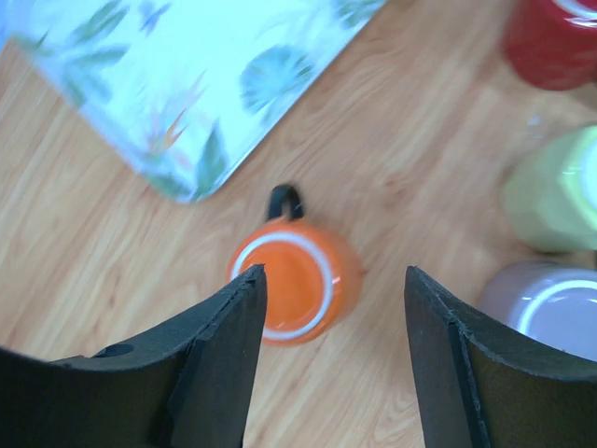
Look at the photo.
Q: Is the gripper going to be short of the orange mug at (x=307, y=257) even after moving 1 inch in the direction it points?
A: yep
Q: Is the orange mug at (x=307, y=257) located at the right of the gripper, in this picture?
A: nope
